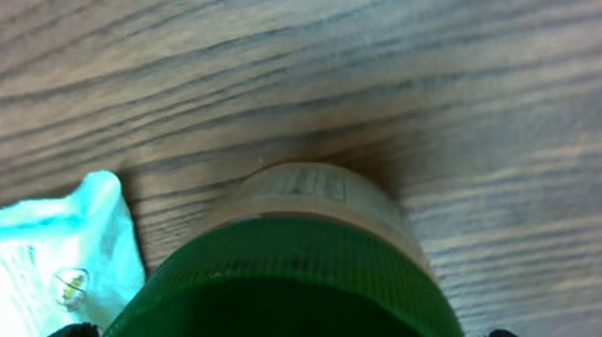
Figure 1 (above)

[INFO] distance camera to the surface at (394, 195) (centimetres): 14
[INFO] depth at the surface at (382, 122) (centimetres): 14
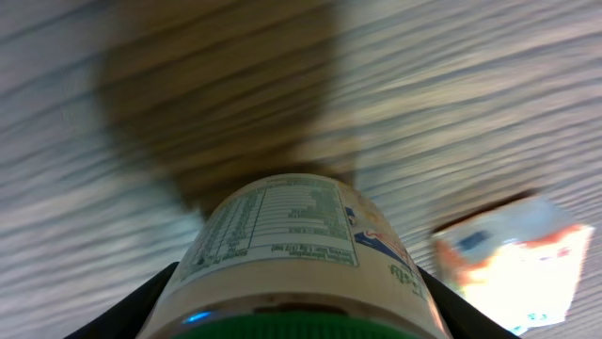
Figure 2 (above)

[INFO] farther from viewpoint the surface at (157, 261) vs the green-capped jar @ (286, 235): surface at (157, 261)
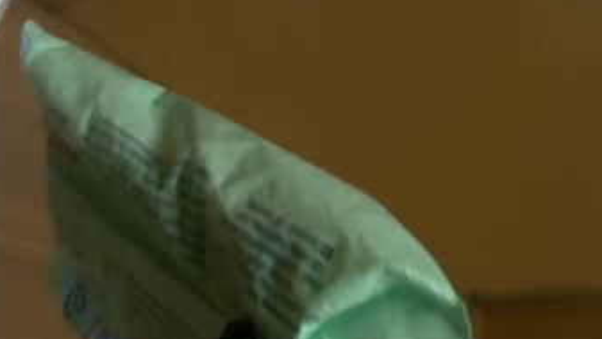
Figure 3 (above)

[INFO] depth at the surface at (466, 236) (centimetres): 63
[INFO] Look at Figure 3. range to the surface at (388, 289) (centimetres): 9
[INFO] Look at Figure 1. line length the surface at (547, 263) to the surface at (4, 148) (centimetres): 18
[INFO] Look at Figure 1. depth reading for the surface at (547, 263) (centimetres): 14
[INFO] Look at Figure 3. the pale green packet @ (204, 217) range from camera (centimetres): 10
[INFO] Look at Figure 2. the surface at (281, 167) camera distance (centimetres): 11
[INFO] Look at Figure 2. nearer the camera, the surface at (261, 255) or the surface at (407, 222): surface at (261, 255)
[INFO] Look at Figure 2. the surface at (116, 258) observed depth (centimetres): 11
